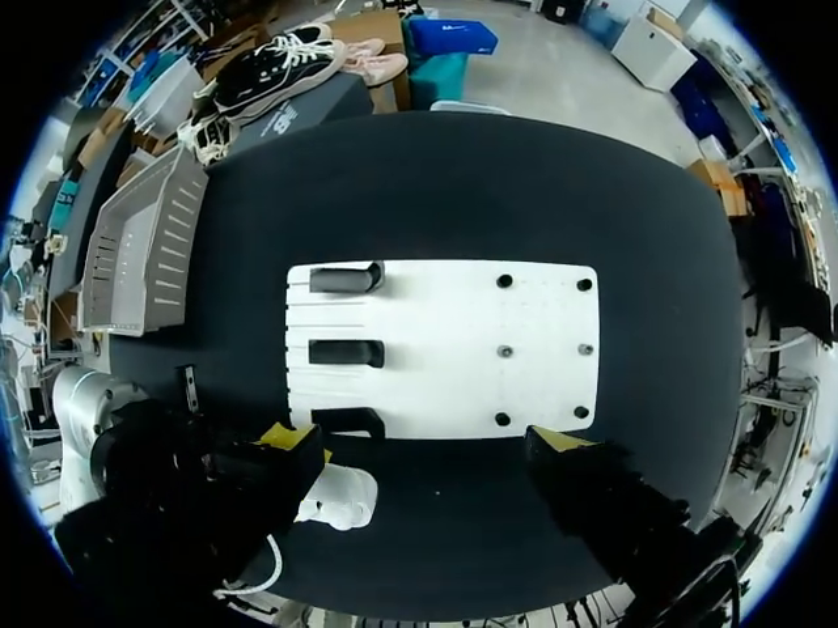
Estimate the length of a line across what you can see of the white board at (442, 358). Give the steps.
True span ≈ 15.7 cm
Endpoints: (442, 261), (442, 437)
Span in pixels = 437 - 261 = 176 px
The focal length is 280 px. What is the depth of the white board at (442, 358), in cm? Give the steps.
Distance = focal length * true span / span in pixels = 280 * 15.7 / 176 = 25.0 cm
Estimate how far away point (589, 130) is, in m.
0.996
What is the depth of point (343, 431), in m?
0.217
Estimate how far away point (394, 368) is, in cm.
23.6
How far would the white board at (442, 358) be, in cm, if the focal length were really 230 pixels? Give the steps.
Distance = focal length * true span / span in pixels = 230 * 15.7 / 176 = 20.5 cm
